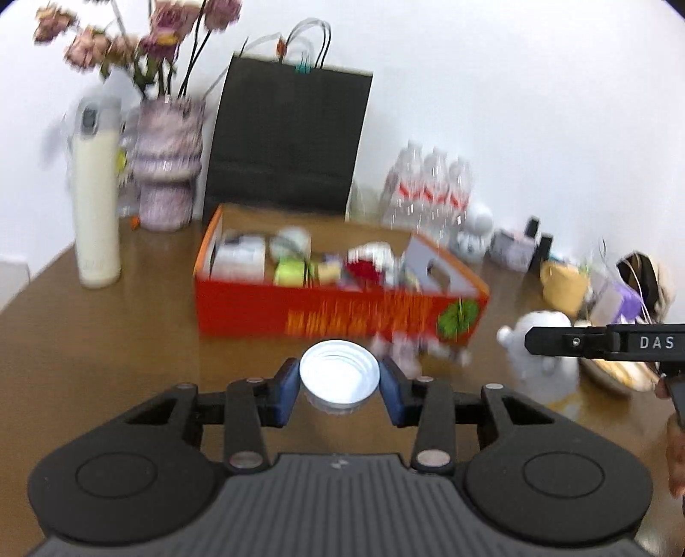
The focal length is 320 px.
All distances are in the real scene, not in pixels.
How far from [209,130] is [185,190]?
123 millimetres

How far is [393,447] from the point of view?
0.223 m

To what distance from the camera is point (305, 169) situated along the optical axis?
513 mm

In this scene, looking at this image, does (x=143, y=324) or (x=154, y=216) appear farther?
(x=154, y=216)

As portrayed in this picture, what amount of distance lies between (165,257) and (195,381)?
258 millimetres

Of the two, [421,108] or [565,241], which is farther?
[565,241]

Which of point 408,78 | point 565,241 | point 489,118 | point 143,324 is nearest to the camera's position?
point 143,324

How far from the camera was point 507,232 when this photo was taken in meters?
0.729

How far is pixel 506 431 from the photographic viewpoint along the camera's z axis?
0.066m

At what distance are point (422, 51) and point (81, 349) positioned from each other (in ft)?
2.483

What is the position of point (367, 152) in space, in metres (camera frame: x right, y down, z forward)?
(0.053, -0.281, 0.622)

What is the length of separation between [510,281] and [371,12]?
0.646 m

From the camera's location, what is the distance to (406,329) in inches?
13.35

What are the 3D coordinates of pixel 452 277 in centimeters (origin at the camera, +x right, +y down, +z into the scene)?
(15.4, -1.4, 42.6)

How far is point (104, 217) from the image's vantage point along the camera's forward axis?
0.293m

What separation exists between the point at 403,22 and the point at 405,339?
62.5 cm

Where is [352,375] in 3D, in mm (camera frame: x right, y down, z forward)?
(5, 39, 139)

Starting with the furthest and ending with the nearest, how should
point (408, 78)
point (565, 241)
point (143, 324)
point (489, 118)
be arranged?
point (565, 241)
point (489, 118)
point (408, 78)
point (143, 324)

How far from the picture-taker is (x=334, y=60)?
512 millimetres

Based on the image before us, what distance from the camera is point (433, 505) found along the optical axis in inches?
1.77

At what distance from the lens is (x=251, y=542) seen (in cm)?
3.6

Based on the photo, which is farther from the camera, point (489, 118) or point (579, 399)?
point (489, 118)

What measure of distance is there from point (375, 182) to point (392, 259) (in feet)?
0.836
